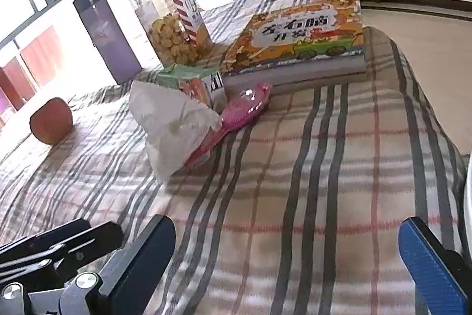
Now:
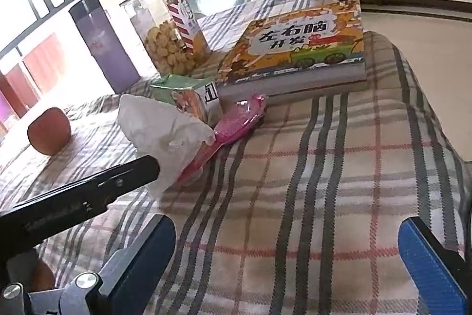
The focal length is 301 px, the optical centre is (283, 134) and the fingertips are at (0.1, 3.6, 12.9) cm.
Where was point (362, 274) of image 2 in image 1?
[364, 247]
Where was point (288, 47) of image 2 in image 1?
[291, 40]
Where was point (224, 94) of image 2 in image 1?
[229, 83]
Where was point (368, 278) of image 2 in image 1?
[370, 250]
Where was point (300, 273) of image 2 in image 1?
[306, 248]
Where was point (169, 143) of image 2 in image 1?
[179, 126]
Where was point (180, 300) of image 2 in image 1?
[189, 277]
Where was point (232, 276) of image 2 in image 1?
[240, 252]
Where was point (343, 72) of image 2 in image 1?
[343, 64]
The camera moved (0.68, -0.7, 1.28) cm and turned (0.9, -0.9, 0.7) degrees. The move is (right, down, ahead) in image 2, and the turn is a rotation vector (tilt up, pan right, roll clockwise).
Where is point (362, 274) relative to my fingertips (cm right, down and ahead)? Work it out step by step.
Same point in image 1: (364, 247)
Lens distortion: too large to triangulate
Depth by eye: about 12.7 cm
Right of the camera: about 3.7 cm
Down from the camera: about 6.6 cm
From the fingertips = (right, down, depth) - fingertips = (3.7, 6.6, 12.7) - (0.1, 3.6, 12.9) = (3.6, 3.0, -0.2) cm
Between the fingers? no
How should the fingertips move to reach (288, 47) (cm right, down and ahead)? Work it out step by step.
Same point in image 1: (291, 40)
Lens distortion: small
With the camera's turn undone = (291, 40) rotated by (-0.9, 0.9, -0.7) degrees = (295, 45)
Parallax in x = 295 - 288 = 7 px, too small to triangulate
Depth by eye: about 30.4 cm
Right of the camera: about 0.5 cm
Down from the camera: about -9.0 cm
From the fingertips = (right, down, depth) - fingertips = (0.5, -9.0, 30.4) - (0.1, 3.6, 12.9) = (0.4, -12.6, 17.5) cm
Between the fingers? no
